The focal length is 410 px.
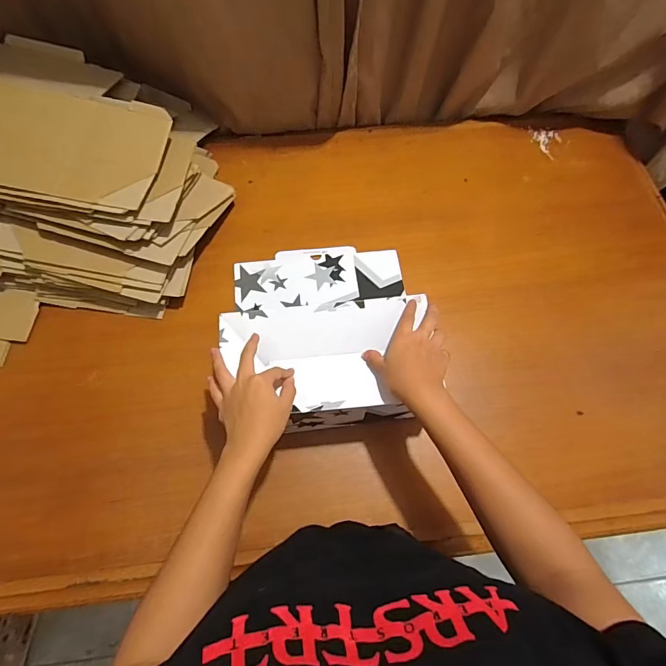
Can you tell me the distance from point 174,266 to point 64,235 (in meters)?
0.164

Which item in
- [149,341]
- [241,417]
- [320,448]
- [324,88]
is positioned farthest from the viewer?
[324,88]

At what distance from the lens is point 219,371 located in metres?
0.493

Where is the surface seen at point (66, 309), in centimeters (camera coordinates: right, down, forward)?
(-42.8, -3.8, 64.7)

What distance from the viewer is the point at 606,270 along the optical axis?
69.1cm

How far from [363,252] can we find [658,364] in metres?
0.485

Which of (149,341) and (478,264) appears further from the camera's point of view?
(478,264)

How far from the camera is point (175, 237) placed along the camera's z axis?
630 millimetres

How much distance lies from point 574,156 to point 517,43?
0.790ft

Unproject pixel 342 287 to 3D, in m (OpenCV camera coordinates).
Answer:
(0.015, -0.076, 0.679)

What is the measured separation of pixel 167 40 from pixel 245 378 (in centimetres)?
55.0

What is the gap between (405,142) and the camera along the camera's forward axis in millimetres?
820

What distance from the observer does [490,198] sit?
765mm

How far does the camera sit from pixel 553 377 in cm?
61.8

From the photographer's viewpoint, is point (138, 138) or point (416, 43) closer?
point (138, 138)

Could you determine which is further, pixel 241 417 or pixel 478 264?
pixel 478 264

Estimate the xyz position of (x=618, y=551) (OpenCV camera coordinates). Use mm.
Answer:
(840, 645, 1202)

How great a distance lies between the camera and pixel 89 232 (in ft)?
1.957

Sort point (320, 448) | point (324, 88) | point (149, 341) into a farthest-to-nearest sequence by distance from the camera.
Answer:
point (324, 88) > point (149, 341) > point (320, 448)

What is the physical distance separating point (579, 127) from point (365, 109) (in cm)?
43.0

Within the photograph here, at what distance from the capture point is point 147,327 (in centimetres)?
63.6

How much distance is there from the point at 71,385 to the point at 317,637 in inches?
21.96

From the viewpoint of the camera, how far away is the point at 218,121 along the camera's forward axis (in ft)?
2.606
